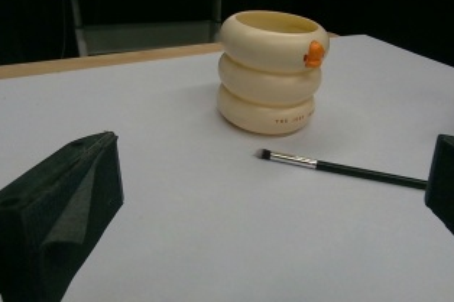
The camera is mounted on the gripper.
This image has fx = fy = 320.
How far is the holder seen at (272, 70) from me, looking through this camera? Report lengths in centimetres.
27
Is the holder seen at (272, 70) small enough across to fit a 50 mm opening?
no
